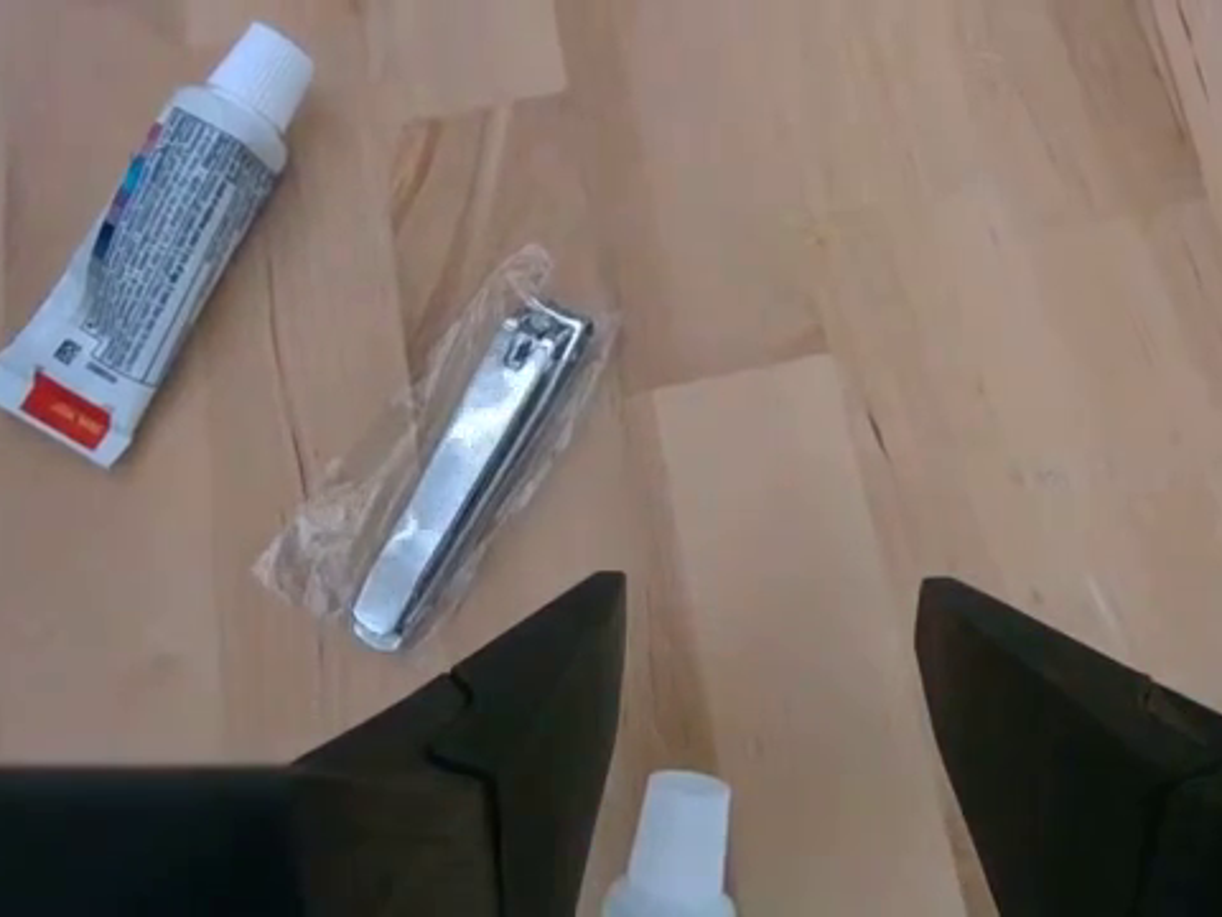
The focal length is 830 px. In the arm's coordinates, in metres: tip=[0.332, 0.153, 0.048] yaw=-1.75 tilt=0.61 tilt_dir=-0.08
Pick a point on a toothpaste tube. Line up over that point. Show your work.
Toothpaste tube: at (75, 378)
Going straight down, the gripper lands at: (783, 629)
Error right in the picture ≈ -0.151 m
Error up in the picture ≈ 0.052 m
Picture right, in the arm's axes = (cos(yaw), sin(yaw)) = (cos(-1.75), sin(-1.75)) = (-0.178, -0.984)
Picture up, in the arm's axes = (-sin(yaw), cos(yaw)) = (0.984, -0.178)
Move = error right × picture right + error up × picture up = -0.151 × (-0.178, -0.984) + 0.052 × (0.984, -0.178) = (0.078, 0.139) m
Goal = tip + move = (0.332, 0.153) + (0.078, 0.139) = (0.410, 0.292) m
Distance to move = √(0.078² + 0.139²) = 0.159 m
Lined up already (within 0.02 m)? 0.159 ≥ 0.02, so no
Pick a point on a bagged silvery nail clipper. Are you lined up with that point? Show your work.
Bagged silvery nail clipper: at (370, 559)
Going straight down, the gripper lands at: (783, 629)
Error right in the picture ≈ -0.086 m
Error up in the picture ≈ 0.014 m
Picture right, in the arm's axes = (cos(yaw), sin(yaw)) = (cos(-1.75), sin(-1.75)) = (-0.178, -0.984)
Picture up, in the arm's axes = (-sin(yaw), cos(yaw)) = (0.984, -0.178)
Move = error right × picture right + error up × picture up = -0.086 × (-0.178, -0.984) + 0.014 × (0.984, -0.178) = (0.029, 0.082) m
Goal = tip + move = (0.332, 0.153) + (0.029, 0.082) = (0.361, 0.235) m
Distance to move = √(0.029² + 0.082²) = 0.087 m
Lined up (within 0.02 m)? 0.087 ≥ 0.02, so no
